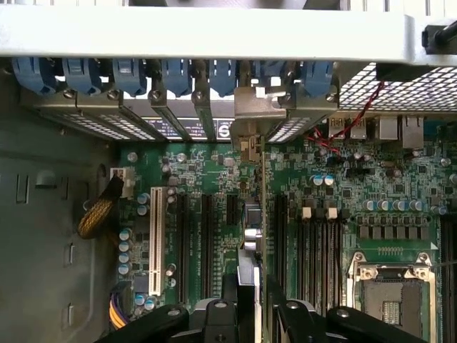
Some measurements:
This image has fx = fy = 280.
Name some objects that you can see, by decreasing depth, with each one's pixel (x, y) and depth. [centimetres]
1. black memory module slot: [183, 219]; 23.7 cm
2. black memory module slot: [207, 222]; 23.7 cm
3. black memory module slot: [280, 201]; 23.6 cm
4. blue capacitor: [143, 199]; 23.4 cm
5. blue capacitor: [317, 180]; 23.3 cm
6. blue capacitor: [125, 234]; 23.0 cm
7. blue capacitor: [124, 257]; 22.9 cm
8. blue capacitor: [150, 303]; 22.8 cm
9. blue capacitor: [139, 299]; 22.8 cm
10. blue capacitor: [123, 269]; 22.7 cm
11. white PCI slot: [156, 278]; 22.5 cm
12. blue plastic clip: [263, 70]; 12.5 cm
13. blue plastic clip: [176, 77]; 11.9 cm
14. blue plastic clip: [223, 75]; 11.9 cm
15. blue plastic clip: [129, 75]; 11.8 cm
16. blue plastic clip: [316, 76]; 11.8 cm
17. blue plastic clip: [82, 75]; 11.7 cm
18. blue plastic clip: [36, 74]; 11.6 cm

